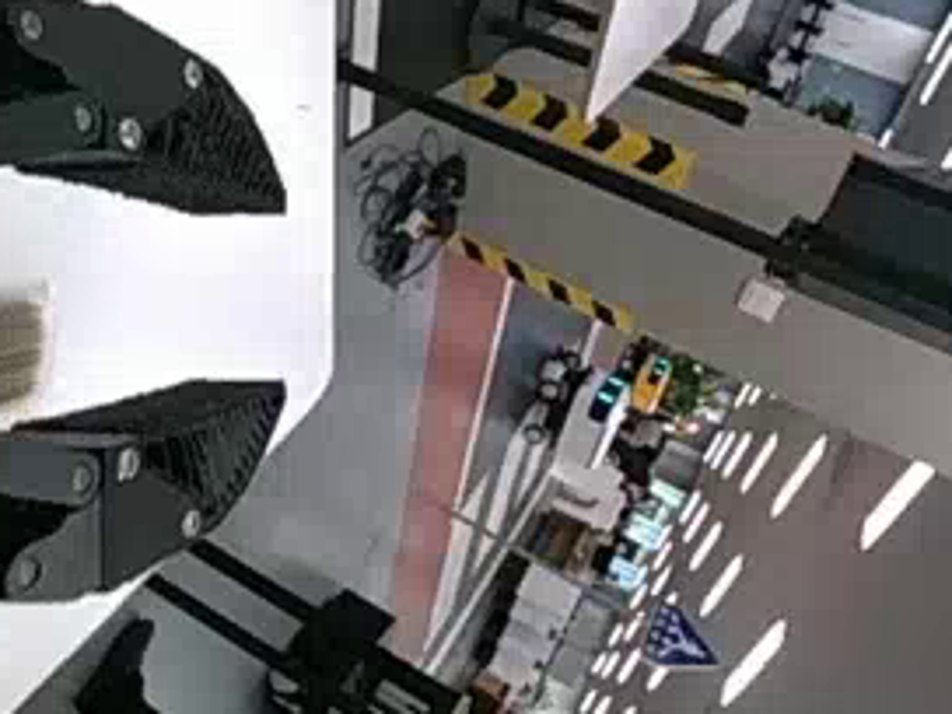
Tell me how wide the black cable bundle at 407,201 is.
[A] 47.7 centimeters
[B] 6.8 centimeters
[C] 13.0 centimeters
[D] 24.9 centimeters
[A] 47.7 centimeters
